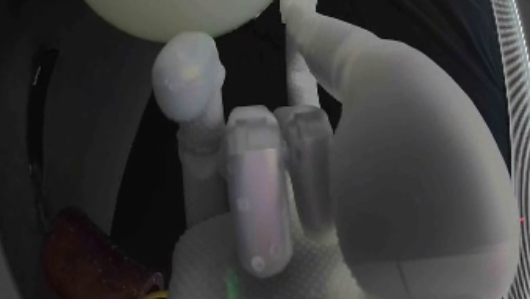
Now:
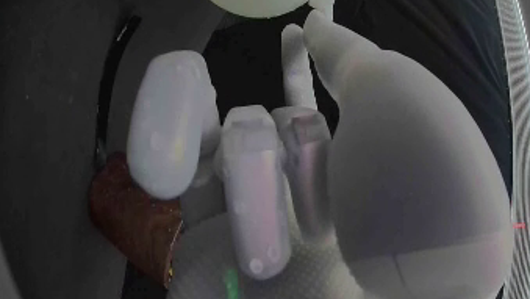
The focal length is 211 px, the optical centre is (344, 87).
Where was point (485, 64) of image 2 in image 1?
[480, 57]
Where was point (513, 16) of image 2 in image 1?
[507, 6]
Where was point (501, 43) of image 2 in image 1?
[495, 34]
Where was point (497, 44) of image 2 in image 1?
[492, 35]
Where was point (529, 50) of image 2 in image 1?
[524, 42]
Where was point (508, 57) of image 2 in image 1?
[503, 48]
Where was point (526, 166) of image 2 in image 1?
[524, 160]
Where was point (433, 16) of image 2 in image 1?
[427, 8]
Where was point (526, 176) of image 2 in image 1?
[524, 170]
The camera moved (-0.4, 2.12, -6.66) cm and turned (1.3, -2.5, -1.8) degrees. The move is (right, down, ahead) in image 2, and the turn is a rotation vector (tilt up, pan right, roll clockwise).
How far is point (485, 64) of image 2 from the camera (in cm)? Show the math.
Same point in image 1: (480, 57)
Lens distortion: too large to triangulate
Depth: about 125.1 cm
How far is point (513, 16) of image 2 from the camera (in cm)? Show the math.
Same point in image 1: (507, 6)
Lens distortion: too large to triangulate
Depth: about 146.1 cm
